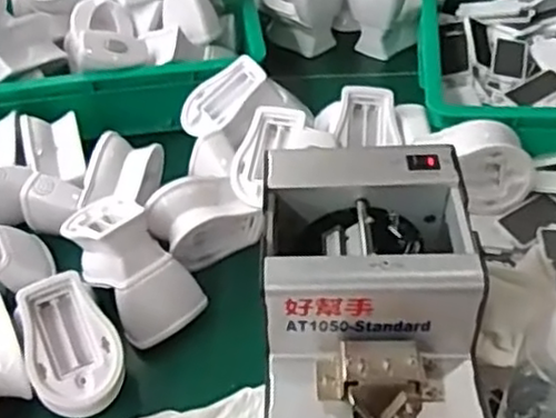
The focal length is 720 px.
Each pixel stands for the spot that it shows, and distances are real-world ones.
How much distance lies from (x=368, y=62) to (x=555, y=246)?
14.62 inches

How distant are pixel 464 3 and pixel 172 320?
1.527 feet

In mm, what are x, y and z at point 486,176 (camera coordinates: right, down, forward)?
(167, -27, 587)

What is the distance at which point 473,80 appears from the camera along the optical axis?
2.289 feet

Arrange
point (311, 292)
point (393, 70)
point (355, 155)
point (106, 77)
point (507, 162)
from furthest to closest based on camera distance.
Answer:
point (393, 70) > point (106, 77) > point (507, 162) > point (355, 155) > point (311, 292)

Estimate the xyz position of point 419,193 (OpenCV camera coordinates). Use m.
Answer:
(0.094, -0.010, 0.481)

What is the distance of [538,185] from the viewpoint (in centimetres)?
58.9

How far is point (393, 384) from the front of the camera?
1.346 ft

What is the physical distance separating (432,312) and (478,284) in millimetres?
33

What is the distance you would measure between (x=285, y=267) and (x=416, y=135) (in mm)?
252

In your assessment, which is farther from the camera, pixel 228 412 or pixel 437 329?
pixel 228 412

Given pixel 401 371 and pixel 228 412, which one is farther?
pixel 228 412

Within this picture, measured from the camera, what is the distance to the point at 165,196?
0.584 m

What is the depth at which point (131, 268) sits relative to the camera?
53.2 centimetres

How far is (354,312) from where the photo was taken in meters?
0.413

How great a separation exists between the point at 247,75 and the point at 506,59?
259mm

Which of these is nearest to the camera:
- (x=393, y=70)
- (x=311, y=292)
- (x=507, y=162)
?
(x=311, y=292)

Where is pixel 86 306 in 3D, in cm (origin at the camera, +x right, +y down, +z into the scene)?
(-13.3, 6.7, 49.0)

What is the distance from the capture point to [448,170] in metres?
0.466

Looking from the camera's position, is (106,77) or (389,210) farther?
(106,77)

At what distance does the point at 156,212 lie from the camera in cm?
57.4

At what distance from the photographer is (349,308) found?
412 mm

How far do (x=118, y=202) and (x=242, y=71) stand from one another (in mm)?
176
